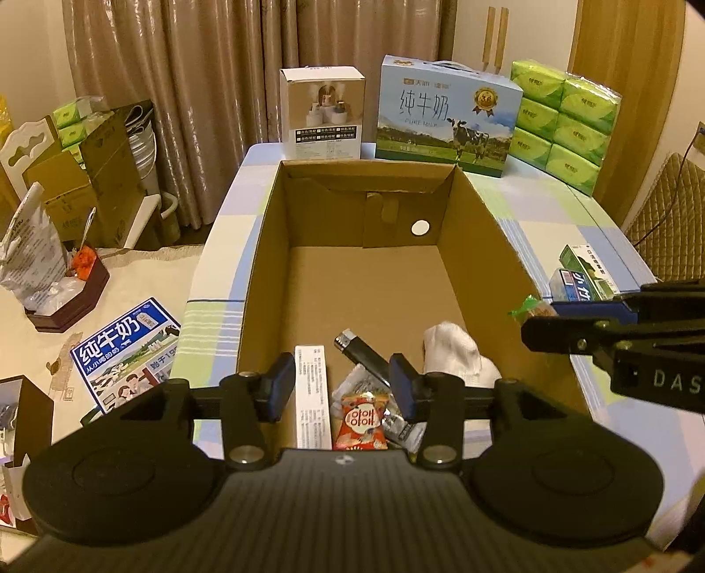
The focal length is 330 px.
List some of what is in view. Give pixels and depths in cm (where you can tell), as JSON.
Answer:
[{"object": "long white carton", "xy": [313, 396], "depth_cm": 25.4}, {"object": "crumpled white cloth", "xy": [454, 352], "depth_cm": 26.4}, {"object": "black lighter", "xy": [359, 350], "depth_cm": 32.2}, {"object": "open brown cardboard box", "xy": [264, 247]}, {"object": "white round label", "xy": [361, 422], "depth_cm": 23.6}]

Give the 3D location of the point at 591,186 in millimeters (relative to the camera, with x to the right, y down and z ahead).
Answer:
(572, -215, 577)

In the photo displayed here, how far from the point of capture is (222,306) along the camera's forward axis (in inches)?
14.64

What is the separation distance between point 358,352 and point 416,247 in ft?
0.630

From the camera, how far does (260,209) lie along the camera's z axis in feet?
1.651

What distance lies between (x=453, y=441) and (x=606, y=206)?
1185 millimetres

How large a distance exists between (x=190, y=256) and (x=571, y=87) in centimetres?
100.7

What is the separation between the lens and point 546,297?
0.395 metres

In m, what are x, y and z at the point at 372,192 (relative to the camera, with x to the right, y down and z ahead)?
(0.035, -0.104, 0.382)

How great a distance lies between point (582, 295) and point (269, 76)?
4.533 ft

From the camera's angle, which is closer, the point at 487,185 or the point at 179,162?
the point at 487,185

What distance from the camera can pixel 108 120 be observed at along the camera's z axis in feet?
2.658

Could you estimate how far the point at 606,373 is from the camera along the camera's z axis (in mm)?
301

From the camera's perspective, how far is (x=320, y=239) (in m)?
0.435

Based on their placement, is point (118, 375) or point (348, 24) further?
point (348, 24)

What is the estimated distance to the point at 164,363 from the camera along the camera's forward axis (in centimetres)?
49.4

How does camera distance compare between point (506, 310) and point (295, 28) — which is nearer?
point (506, 310)

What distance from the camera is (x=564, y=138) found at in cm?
57.1
